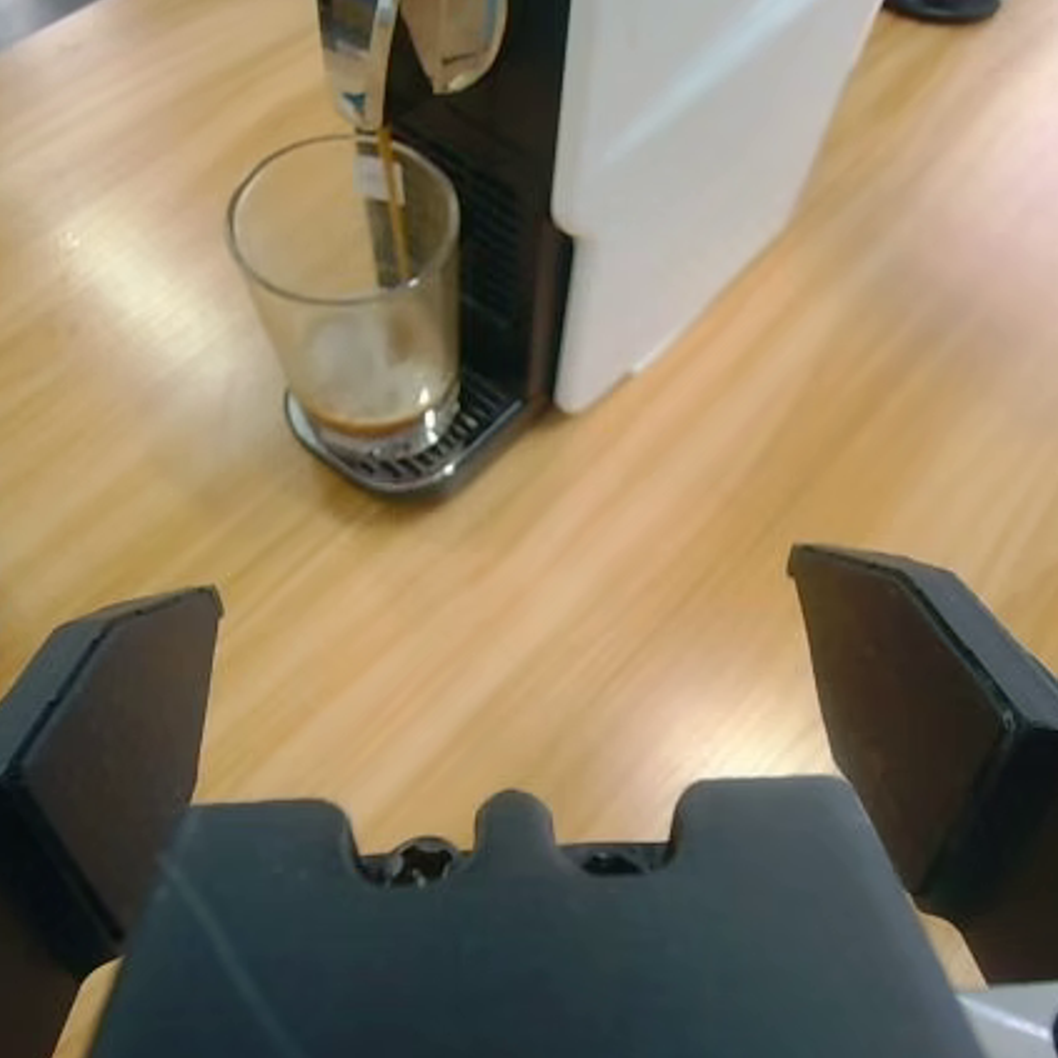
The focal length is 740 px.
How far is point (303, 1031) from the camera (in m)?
0.04
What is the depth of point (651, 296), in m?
0.30
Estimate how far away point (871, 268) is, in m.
0.37
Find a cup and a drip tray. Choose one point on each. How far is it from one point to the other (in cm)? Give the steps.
Cup: pixel (351, 266), depth ≈ 28.3 cm
Drip tray: pixel (483, 418), depth ≈ 29.8 cm
Difference in the image plane ≈ 7.3 cm
Depth difference = 29.8 − 28.3 = 1.5 cm
Total distance = √(difference in the image plane² + depth difference²) = √(7.3² + 1.5²) = 7.5 cm
